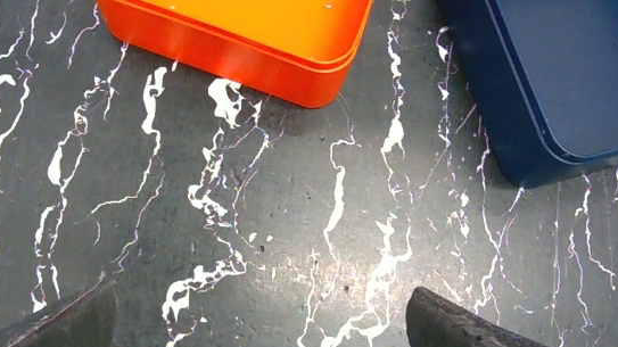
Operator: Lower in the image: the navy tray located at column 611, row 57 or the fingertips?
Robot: The fingertips
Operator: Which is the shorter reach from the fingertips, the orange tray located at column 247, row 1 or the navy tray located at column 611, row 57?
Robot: The orange tray
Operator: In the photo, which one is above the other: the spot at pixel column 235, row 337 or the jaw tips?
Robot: The jaw tips
